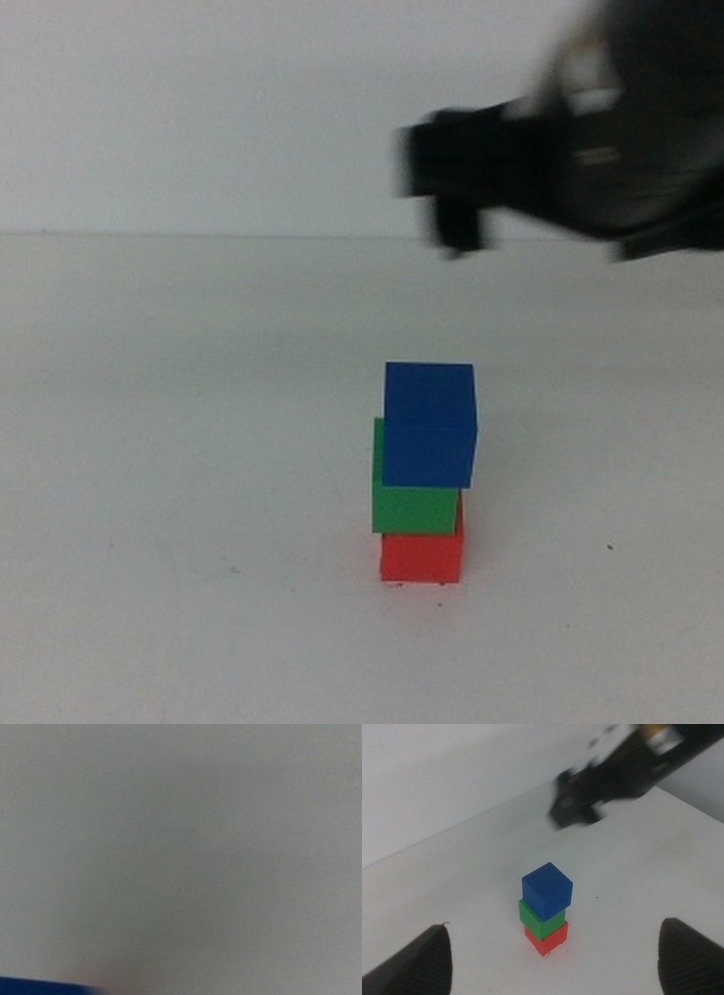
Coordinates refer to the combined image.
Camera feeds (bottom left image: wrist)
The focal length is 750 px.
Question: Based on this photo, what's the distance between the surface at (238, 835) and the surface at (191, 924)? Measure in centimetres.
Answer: Roughly 5.8cm

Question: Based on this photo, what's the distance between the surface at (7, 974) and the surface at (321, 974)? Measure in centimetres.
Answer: Roughly 16.3cm

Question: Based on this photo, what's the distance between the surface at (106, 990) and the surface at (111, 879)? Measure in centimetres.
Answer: Roughly 6.1cm

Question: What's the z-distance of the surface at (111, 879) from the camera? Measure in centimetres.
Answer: Roughly 40.5cm

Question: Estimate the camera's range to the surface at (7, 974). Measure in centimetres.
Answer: Roughly 38.6cm

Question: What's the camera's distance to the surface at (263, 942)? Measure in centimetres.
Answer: Roughly 39.5cm

